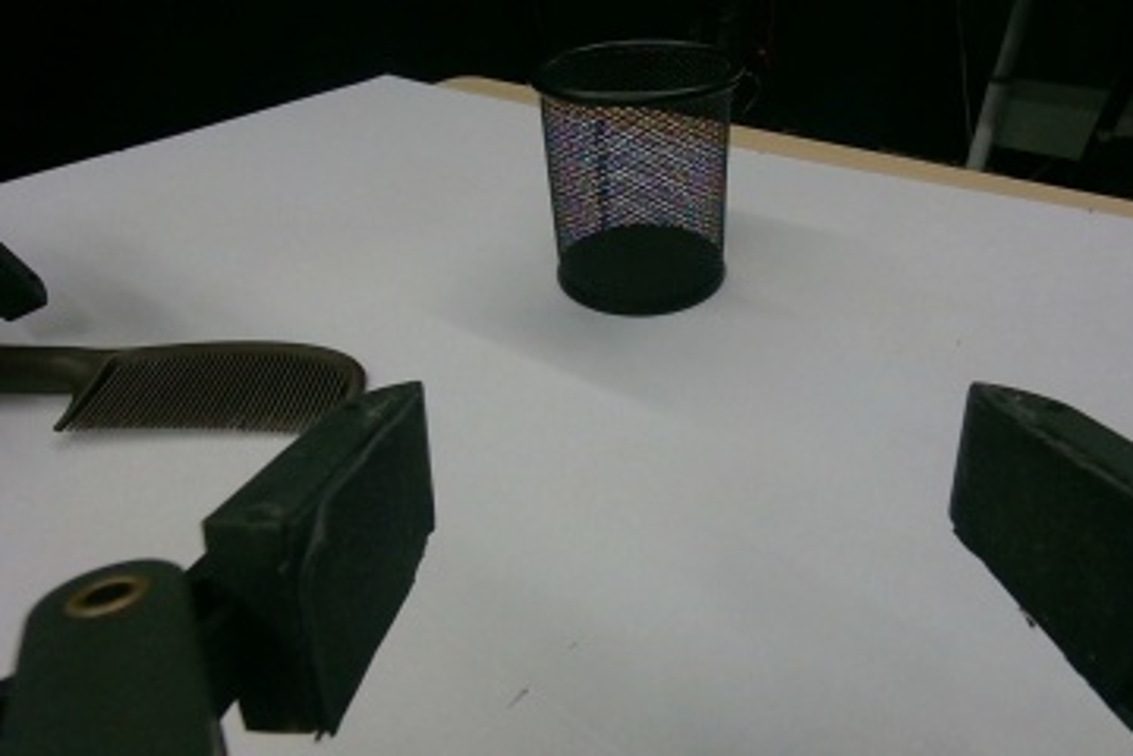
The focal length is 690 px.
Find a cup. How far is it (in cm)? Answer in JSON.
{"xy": [637, 96], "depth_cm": 25.1}
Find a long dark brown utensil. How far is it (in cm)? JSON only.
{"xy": [215, 385], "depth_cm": 27.4}
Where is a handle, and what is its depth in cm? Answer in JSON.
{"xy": [7, 370], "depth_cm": 27.5}
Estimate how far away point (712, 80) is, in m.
0.28
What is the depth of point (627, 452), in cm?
24.7
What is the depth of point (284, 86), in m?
1.31
